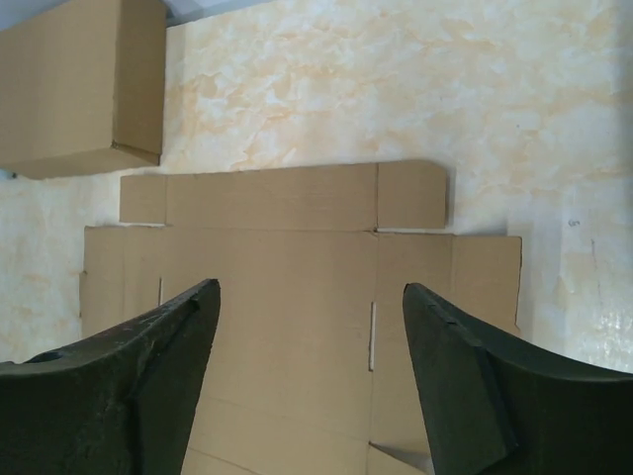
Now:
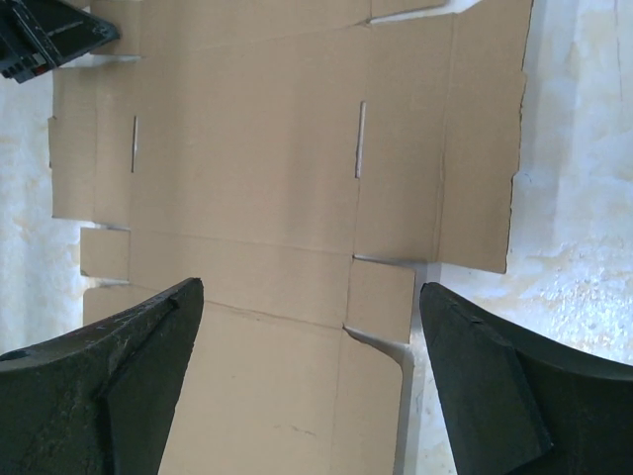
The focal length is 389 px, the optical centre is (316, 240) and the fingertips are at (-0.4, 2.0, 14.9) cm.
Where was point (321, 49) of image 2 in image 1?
[333, 248]
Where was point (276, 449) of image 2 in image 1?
out of view
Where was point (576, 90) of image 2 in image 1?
[565, 319]
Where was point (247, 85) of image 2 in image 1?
[264, 267]
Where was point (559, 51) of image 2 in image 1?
[547, 283]
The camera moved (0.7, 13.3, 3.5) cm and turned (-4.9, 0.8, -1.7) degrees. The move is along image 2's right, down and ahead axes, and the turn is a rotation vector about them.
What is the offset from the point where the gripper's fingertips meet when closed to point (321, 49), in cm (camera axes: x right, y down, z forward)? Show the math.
Match in image 1: (333, 248)
Lens distortion: small
Corrected for the turn = (333, 248) rotated by (4.9, -0.8, 1.7) degrees = (328, 215)
Shift in y = 215 − 49 = 166 px
Pixels from centre = 215 − 240 = -25 px
Depth = (focal length × move down − pixels from centre × move ahead) / shift = (389 × 13.3 − (-25) × 3.5) / 166 = (5173.7 − (-87.5)) / 166 = 5261.2 / 166 = 31.7 cm
Right of the camera ≈ 0.5 cm
Down from the camera ≈ -15.7 cm
From the fingertips = (right, down, depth) − fingertips = (0.5, -15.7, 31.7) − (-0.4, 2.0, 14.9) = (0.9, -17.7, 16.8) cm
Between the fingers? no
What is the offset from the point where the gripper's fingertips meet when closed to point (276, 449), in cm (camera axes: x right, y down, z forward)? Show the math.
Match in image 1: out of view, so can't triangulate
Depth by eye ≈ 34.5 cm
Right of the camera ≈ -3.6 cm
Down from the camera ≈ 18.7 cm
From the fingertips = (right, down, depth) − fingertips = (-3.6, 18.7, 34.5) − (-0.4, 2.0, 14.9) = (-3.2, 16.7, 19.6) cm
Between the fingers? no
